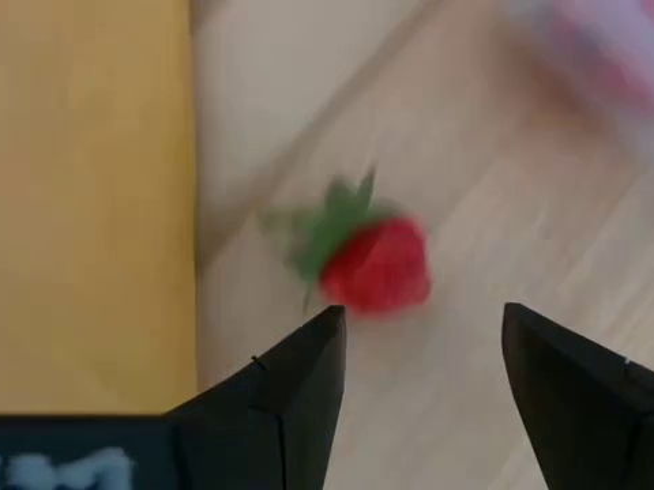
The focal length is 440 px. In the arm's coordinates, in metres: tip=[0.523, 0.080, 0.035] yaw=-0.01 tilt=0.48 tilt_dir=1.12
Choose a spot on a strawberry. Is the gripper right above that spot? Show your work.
Strawberry: at (378, 266)
Where the gripper would land: (390, 312)
Error right in the picture ~ -0.010 m
Error up in the picture ~ 0.015 m
Picture right, in the arm's axes = (cos(yaw), sin(yaw)) = (cos(-0.01), sin(-0.01)) = (1.000, -0.010)
Picture up, in the arm's axes = (-sin(yaw), cos(yaw)) = (0.010, 1.000)
Move = error right * picture right + error up * picture up = -0.010 * (1.000, -0.010) + 0.015 * (0.010, 1.000) = (-0.010, 0.015) m
New position = tip + move = (0.523, 0.080) + (-0.010, 0.015) = (0.513, 0.095) m
Distance to move = sqrt((-0.010)**2 + 0.015**2) = 0.018 m
Lined up (within 0.02 m)? 0.018 < 0.02, so yes
